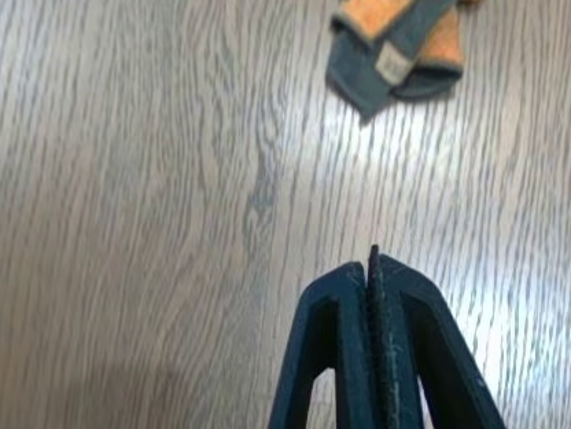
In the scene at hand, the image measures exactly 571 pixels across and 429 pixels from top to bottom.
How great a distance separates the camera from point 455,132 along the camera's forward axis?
63.9cm

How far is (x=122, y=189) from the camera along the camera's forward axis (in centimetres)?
63.9

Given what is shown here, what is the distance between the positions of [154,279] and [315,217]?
0.122 meters

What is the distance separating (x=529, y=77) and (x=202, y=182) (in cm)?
24.5

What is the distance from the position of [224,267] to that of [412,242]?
5.26 inches

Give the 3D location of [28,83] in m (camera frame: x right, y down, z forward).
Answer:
(-0.187, -0.094, 0.655)

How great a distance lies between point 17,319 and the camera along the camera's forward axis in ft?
2.045

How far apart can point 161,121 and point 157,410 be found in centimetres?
20.6

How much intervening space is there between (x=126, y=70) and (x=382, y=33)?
7.28 inches

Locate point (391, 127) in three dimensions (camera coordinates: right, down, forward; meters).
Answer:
(0.075, -0.062, 0.641)

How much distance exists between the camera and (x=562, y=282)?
0.616 m

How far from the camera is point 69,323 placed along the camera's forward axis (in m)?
0.622

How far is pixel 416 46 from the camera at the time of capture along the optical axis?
604mm

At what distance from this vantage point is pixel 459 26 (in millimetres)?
652

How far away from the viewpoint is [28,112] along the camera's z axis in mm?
651

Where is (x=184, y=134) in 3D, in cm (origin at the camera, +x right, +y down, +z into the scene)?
(-7.3, -5.7, 64.5)

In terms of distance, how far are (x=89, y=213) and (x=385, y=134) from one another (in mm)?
218

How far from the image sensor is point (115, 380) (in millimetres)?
613
